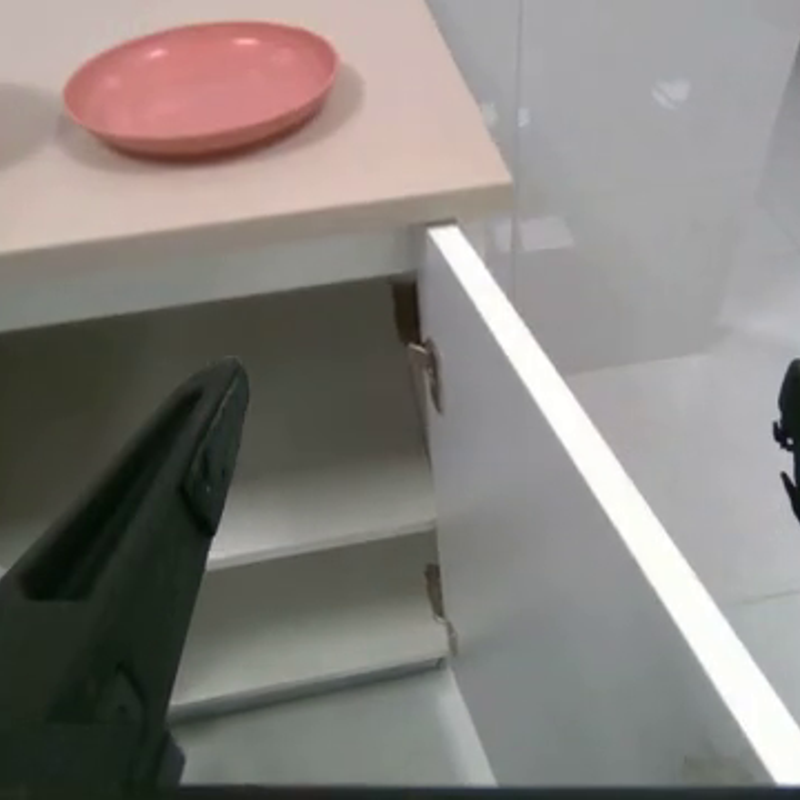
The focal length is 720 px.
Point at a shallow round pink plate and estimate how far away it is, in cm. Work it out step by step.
Pixel: (198, 90)
Endpoints: (72, 115), (336, 63)
Size in pixels = sqrt((336 - 72)**2 + (115 - 63)**2) = 269 px
Actual size ~ 16.0 cm
Distance = focal length * actual size / size in pixels = 720 * 16.0 / 269 = 42.8 cm
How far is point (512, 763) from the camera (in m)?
0.681
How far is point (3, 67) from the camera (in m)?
0.508
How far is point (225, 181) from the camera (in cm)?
38.3
